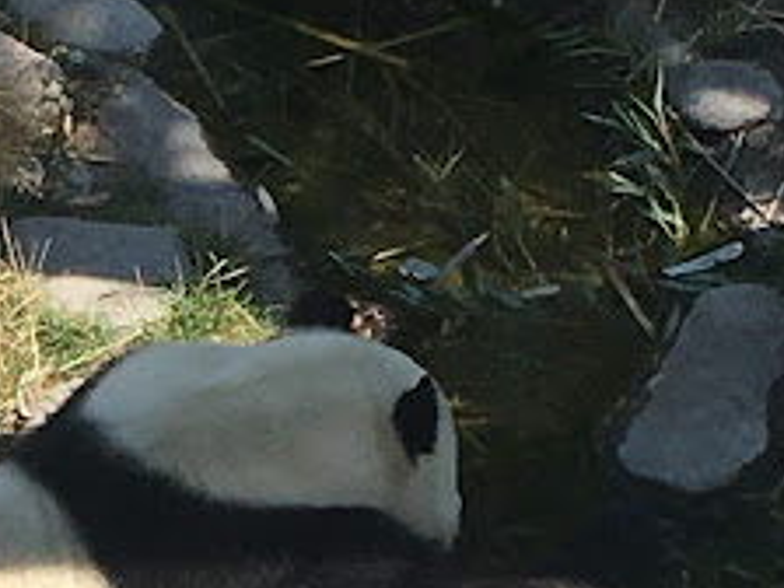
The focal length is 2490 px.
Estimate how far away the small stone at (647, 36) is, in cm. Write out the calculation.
Edges: (614, 3), (671, 66)
Actual span ≈ 27.8 cm
Span in the image = √((671 - 614)² + (66 - 3)²) = 85 px
Distance from the camera = focal length · actual span / span in the image = 2490 · 27.8 / 85 = 814.4 cm
